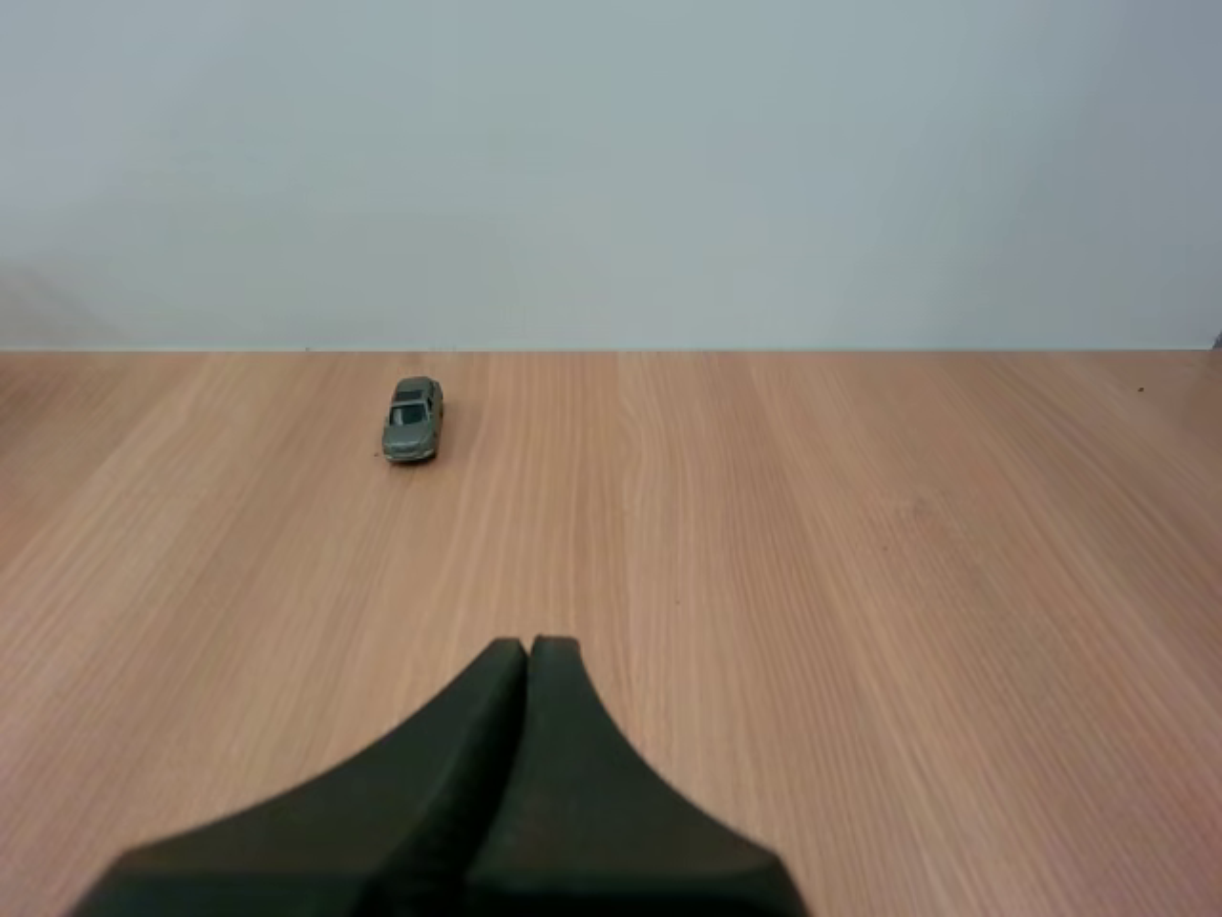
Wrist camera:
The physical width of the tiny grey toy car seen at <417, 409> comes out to 2.7 centimeters.
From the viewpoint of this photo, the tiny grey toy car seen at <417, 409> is 38.5 centimeters away.
